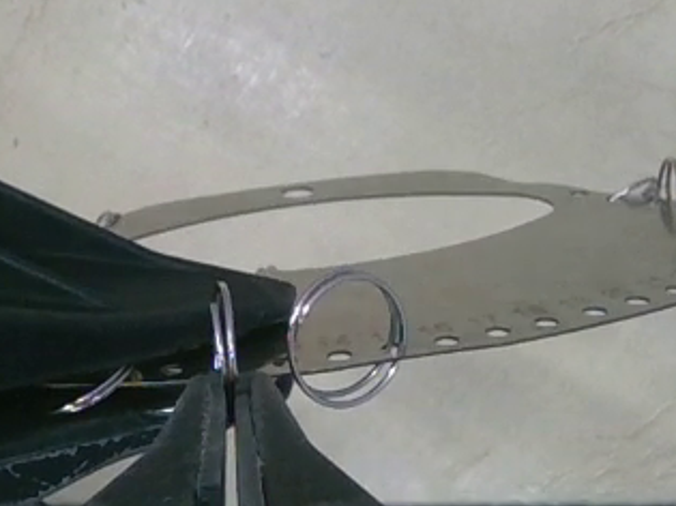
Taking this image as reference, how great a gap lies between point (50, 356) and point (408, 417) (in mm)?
260

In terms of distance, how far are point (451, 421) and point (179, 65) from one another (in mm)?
190

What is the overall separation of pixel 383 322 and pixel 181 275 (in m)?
0.040

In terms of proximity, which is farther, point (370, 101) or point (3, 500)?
point (370, 101)

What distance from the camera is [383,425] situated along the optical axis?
0.392 meters

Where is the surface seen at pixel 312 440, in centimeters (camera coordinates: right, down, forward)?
(-1.2, 7.8, 39.7)

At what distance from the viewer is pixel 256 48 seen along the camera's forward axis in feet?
1.306

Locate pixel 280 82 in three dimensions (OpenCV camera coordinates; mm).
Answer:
(-25, -73, 397)

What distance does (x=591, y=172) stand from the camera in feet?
1.228

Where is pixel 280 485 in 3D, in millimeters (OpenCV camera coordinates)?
(-6, 22, 91)

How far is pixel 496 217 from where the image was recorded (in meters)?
0.382

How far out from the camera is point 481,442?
1.262 ft

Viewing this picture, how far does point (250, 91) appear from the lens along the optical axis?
399mm

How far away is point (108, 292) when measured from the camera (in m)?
0.168

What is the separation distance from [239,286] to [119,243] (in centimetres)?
2.6

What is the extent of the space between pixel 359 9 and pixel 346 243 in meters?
0.098

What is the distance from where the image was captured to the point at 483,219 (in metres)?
0.383

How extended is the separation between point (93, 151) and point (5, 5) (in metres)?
0.084

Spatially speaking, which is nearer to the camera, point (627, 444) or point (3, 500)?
point (3, 500)

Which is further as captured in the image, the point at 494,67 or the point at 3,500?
the point at 494,67

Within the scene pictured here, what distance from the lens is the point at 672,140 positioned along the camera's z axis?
1.210 feet
